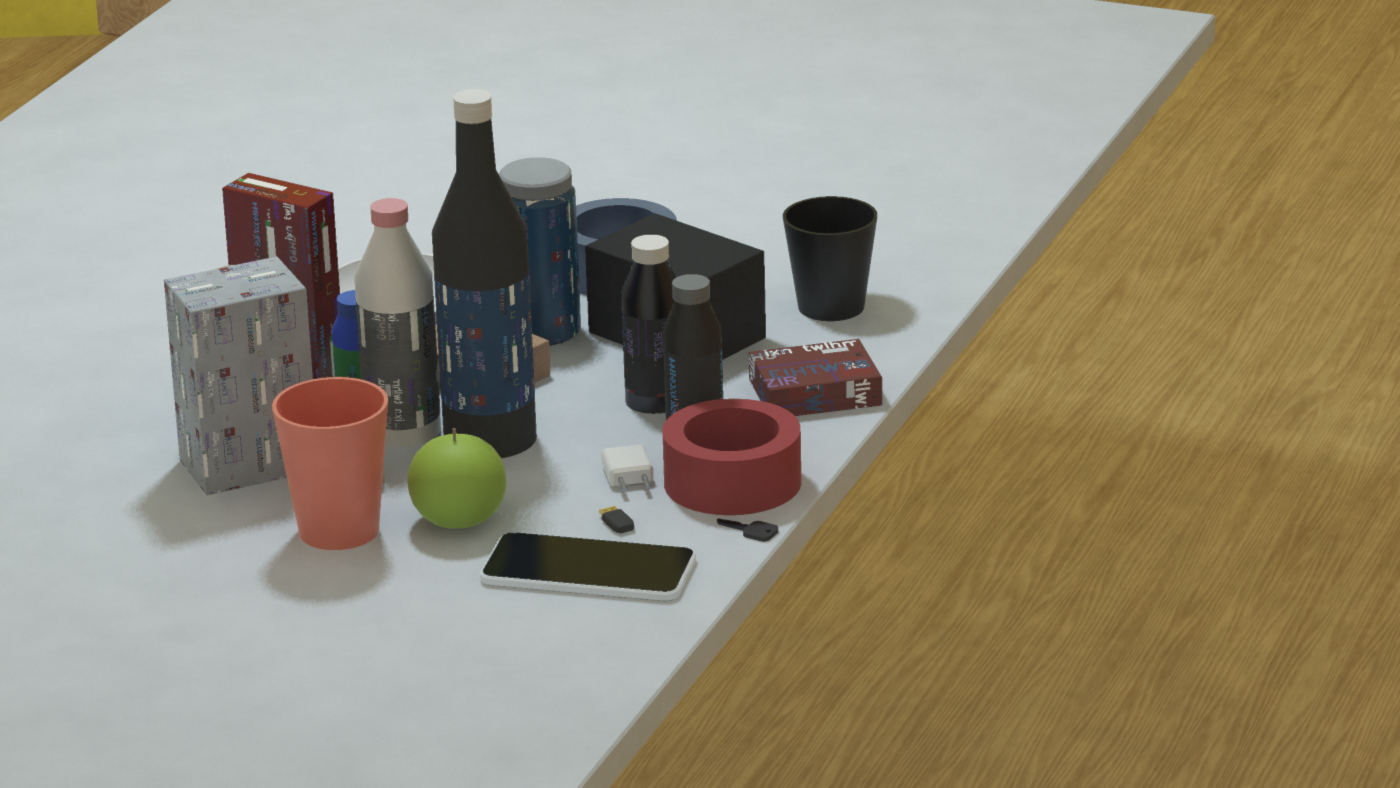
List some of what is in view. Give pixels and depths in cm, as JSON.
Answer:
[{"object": "bottle", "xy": [483, 294], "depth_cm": 342.1}, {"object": "box", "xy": [816, 377], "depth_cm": 354.4}]

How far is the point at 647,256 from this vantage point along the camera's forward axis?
3.500 metres

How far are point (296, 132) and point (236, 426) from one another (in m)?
0.735

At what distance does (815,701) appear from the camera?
4.528 m

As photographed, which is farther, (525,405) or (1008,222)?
(1008,222)

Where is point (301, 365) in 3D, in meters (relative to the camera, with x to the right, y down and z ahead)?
(-0.317, -0.023, 3.430)

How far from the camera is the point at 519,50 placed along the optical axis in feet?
14.050

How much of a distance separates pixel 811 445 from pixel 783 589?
4.150ft

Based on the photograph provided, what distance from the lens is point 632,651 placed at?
3.200m

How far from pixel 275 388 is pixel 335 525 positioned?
0.148 metres

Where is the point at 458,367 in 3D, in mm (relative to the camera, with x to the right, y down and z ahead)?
(-193, -21, 3456)

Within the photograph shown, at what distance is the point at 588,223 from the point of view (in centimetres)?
381.4

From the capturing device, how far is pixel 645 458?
11.297 feet

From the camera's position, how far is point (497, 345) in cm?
344.3

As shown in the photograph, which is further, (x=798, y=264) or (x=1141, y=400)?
(x=1141, y=400)

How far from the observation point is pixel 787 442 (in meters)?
3.394

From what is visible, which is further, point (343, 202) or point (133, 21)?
point (133, 21)

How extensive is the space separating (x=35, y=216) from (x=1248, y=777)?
135.4 cm
